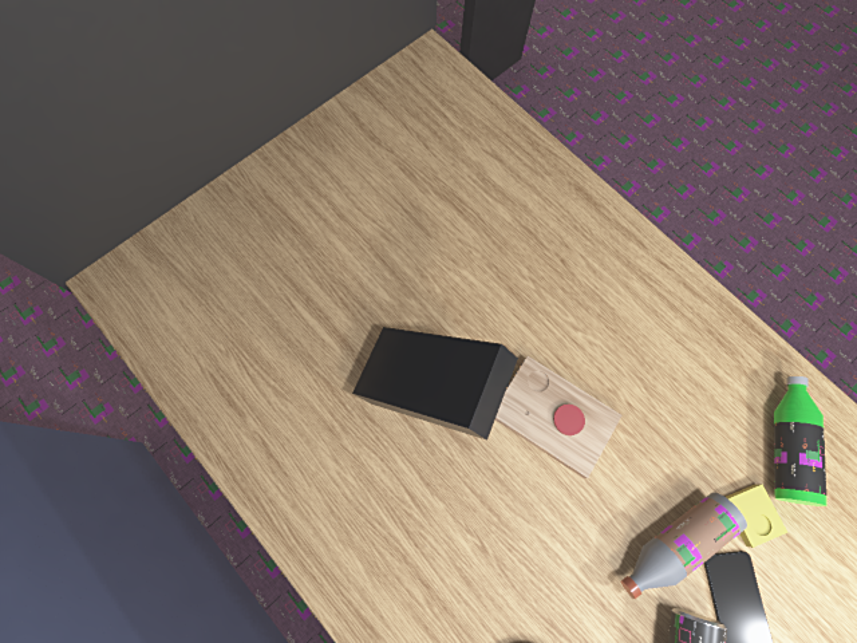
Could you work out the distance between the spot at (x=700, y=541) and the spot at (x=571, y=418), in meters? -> 0.257
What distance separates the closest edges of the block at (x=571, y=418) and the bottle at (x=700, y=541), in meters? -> 0.127
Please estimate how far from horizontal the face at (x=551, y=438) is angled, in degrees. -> 0
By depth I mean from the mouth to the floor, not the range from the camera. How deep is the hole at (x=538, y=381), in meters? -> 0.003
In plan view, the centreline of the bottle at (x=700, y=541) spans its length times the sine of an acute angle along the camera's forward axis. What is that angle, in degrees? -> 33
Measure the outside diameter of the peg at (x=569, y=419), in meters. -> 0.052
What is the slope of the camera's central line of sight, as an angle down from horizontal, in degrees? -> 72
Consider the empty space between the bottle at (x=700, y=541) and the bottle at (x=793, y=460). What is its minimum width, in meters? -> 0.083
